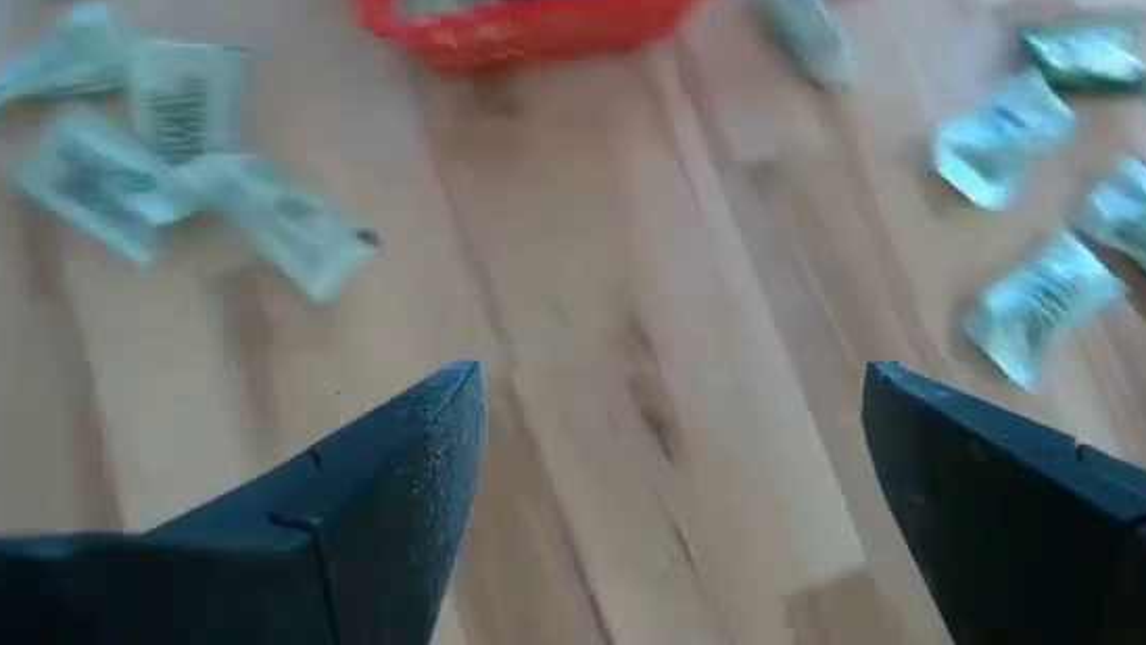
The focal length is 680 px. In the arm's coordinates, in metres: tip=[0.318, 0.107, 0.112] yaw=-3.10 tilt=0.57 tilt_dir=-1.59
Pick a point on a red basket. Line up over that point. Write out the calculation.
Red basket: at (600, 19)
Spot straight below the gripper: (635, 403)
Gap right in the picture ≈ -0.013 m
Gap up in the picture ≈ 0.120 m
Picture right, in the arm's axes = (cos(yaw), sin(yaw)) = (cos(-3.10), sin(-3.10)) = (-0.999, -0.042)
Picture up, in the arm's axes = (-sin(yaw), cos(yaw)) = (0.042, -0.999)
Move = gap right × picture right + gap up × picture up = -0.013 × (-0.999, -0.042) + 0.120 × (0.042, -0.999) = (0.018, -0.119) m
Target = tip + move = (0.318, 0.107) + (0.018, -0.119) = (0.336, -0.012) m
Length of the move = √(0.018² + (-0.119)²) = 0.120 m
Already lined up (within 0.02 m)? 0.120 ≥ 0.02, so no
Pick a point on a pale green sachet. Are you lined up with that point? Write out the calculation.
Pale green sachet: at (1055, 293)
Spot straight below the gripper: (635, 403)
Gap right in the picture ≈ 0.154 m
Gap up in the picture ≈ 0.040 m
Picture right, in the arm's axes = (cos(yaw), sin(yaw)) = (cos(-3.10), sin(-3.10)) = (-0.999, -0.042)
Picture up, in the arm's axes = (-sin(yaw), cos(yaw)) = (0.042, -0.999)
Move = gap right × picture right + gap up × picture up = 0.154 × (-0.999, -0.042) + 0.040 × (0.042, -0.999) = (-0.152, -0.046) m
Target = tip + move = (0.318, 0.107) + (-0.152, -0.046) = (0.166, 0.061) m
Length of the move = √((-0.152)² + (-0.046)²) = 0.159 m
Lined up (within 0.02 m)? 0.159 ≥ 0.02, so no
